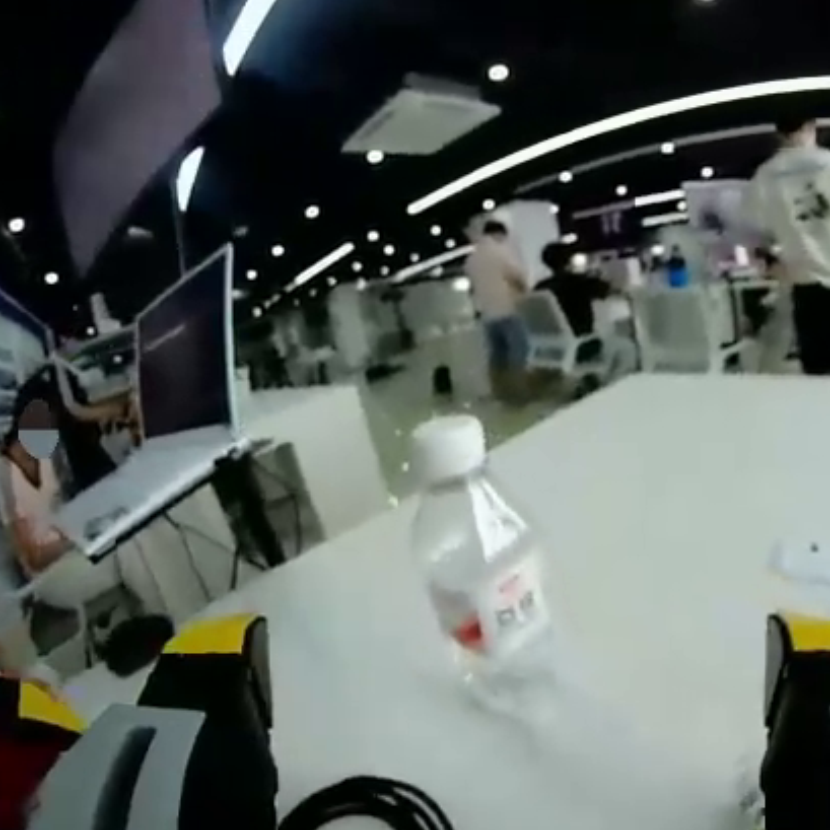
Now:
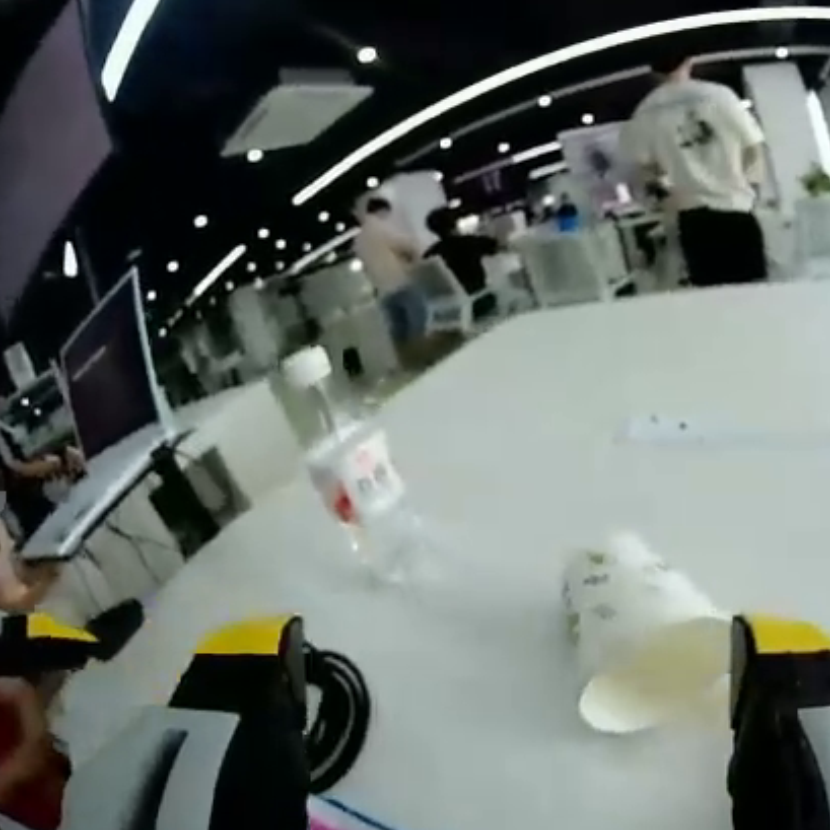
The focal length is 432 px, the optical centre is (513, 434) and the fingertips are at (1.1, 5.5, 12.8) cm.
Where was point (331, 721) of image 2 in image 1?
out of view
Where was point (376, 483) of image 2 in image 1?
[520, 615]
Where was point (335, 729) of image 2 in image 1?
out of view
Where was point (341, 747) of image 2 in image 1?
out of view
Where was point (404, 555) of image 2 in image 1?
[523, 687]
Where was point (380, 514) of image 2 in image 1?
[515, 650]
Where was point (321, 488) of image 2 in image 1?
[441, 601]
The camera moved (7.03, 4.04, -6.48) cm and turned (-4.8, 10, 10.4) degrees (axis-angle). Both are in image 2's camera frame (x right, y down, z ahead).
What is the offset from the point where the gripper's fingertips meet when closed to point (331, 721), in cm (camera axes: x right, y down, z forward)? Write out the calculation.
Same point in image 1: out of view, so can't triangulate
Depth by eye ≈ 18.2 cm
Right of the camera ≈ -9.9 cm
Down from the camera ≈ 15.7 cm
From the fingertips = (right, down, depth) − fingertips = (-9.9, 15.7, 18.2) − (1.1, 5.5, 12.8) = (-11.0, 10.2, 5.4) cm
Between the fingers? no
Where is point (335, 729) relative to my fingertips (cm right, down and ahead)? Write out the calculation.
Same point in image 1: out of view, so can't triangulate
Depth by eye ≈ 17.7 cm
Right of the camera ≈ -9.5 cm
Down from the camera ≈ 15.8 cm
From the fingertips = (right, down, depth) − fingertips = (-9.5, 15.8, 17.7) − (1.1, 5.5, 12.8) = (-10.6, 10.3, 4.9) cm
Between the fingers? no
